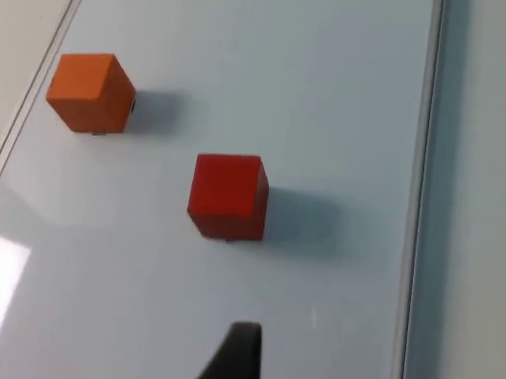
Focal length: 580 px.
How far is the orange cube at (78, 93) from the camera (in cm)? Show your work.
True size ~ 7.6 cm
Opposite edges: (47, 93), (134, 93)
Size in the image = 134 - 47 = 87 px
Depth = focal length * true size / size in the image = 580 * 7.6 / 87 = 50.7 cm
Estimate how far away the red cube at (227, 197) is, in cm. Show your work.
True size ~ 6.8 cm
Opposite edges: (226, 239), (229, 155)
Size in the image = sqrt((229 - 226)**2 + (239 - 155)**2) = 84 px
Depth = focal length * true size / size in the image = 580 * 6.8 / 84 = 47.0 cm
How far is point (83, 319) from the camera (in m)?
0.457
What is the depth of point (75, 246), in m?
0.489
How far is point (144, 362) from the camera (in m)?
0.434
